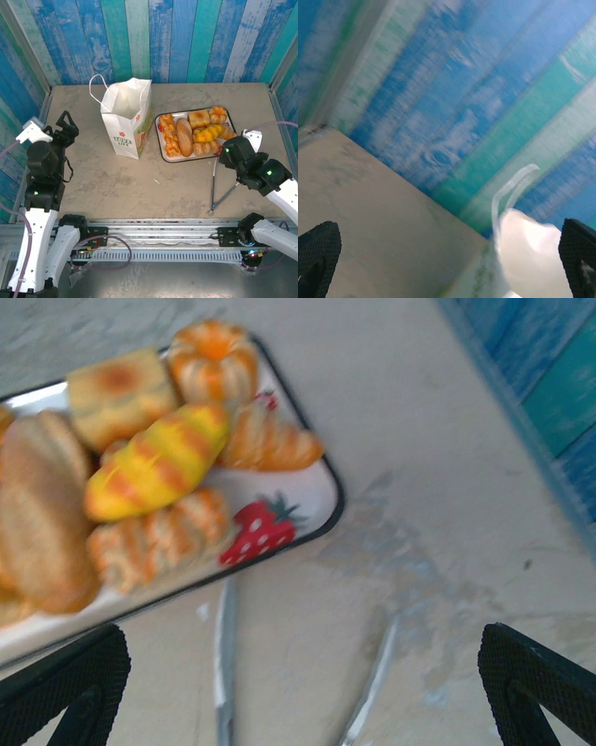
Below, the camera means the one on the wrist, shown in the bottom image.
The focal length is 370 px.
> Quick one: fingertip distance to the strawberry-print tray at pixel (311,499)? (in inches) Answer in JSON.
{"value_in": 9.7}
